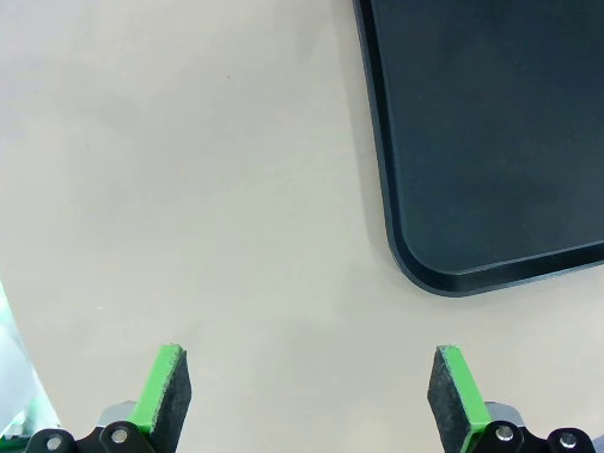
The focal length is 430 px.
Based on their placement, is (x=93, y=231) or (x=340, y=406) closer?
(x=93, y=231)

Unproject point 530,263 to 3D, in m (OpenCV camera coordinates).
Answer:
(0.186, 0.028, 0.318)

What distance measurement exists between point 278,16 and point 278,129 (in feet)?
0.27

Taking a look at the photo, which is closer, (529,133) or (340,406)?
(529,133)

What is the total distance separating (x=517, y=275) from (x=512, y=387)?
12.4 cm

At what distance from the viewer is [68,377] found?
1.101ft

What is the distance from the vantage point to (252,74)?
0.934 feet

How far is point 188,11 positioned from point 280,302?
225 millimetres

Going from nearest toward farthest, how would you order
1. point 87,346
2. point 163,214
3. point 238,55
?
point 238,55
point 163,214
point 87,346

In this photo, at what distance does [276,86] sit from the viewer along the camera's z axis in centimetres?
28.7

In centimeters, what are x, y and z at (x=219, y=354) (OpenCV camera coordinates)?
(-6.7, 10.2, 33.3)

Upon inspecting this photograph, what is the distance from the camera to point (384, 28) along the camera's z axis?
0.907ft

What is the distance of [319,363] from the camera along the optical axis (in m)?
0.34

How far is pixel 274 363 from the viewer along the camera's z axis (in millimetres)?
336

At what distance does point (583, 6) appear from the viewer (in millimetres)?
271

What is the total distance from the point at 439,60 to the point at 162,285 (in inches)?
10.40

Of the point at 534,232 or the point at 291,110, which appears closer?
the point at 291,110

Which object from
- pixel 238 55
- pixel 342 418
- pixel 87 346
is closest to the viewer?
pixel 238 55

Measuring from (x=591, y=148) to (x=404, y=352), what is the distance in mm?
234

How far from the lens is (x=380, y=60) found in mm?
281

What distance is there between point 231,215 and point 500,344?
0.25 meters

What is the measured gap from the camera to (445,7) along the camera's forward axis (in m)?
0.27

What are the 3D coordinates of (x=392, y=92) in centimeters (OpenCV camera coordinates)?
(6.3, -9.4, 28.7)
